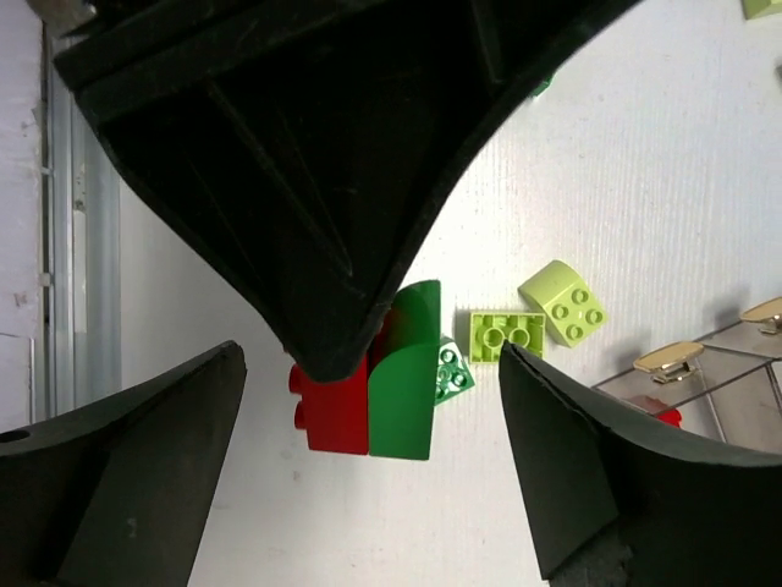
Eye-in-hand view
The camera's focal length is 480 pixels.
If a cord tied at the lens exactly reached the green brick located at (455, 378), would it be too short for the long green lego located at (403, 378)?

No

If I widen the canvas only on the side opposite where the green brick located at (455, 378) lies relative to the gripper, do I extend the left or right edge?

Left

